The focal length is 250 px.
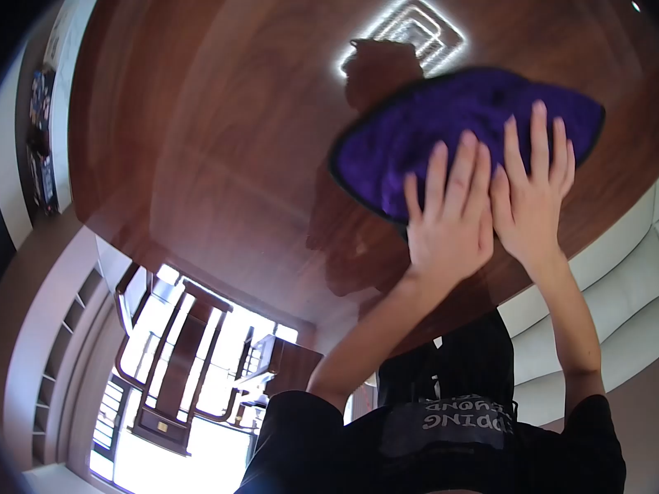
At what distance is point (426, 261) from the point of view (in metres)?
0.27

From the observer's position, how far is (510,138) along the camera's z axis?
179 millimetres

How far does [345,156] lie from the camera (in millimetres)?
235

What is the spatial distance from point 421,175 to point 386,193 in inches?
1.55

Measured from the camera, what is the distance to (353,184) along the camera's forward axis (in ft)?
0.83

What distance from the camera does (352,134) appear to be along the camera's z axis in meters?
0.22

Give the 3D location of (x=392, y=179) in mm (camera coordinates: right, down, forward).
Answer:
(57, -62, 222)

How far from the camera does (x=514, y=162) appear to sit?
190mm

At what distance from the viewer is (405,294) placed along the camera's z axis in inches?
11.47

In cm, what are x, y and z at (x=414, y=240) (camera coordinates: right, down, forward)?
(9.4, -0.8, 27.2)

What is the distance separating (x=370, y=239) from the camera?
30.6cm

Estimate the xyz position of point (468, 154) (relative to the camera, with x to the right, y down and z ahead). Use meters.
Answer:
(0.128, -0.089, 0.200)

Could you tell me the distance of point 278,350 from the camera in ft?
2.82
